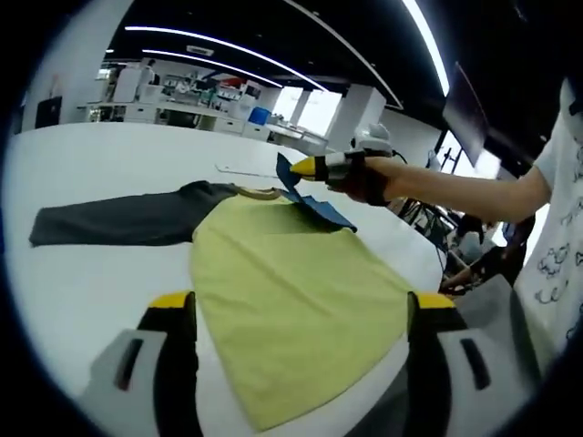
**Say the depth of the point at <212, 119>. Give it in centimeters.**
That's 210.2 cm.

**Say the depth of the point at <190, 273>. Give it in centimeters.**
That's 19.3 cm.

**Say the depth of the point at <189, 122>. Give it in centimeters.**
That's 258.7 cm.

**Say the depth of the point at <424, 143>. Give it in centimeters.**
That's 406.8 cm.

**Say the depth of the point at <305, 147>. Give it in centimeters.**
That's 288.6 cm.

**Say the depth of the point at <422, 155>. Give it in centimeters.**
That's 412.3 cm.

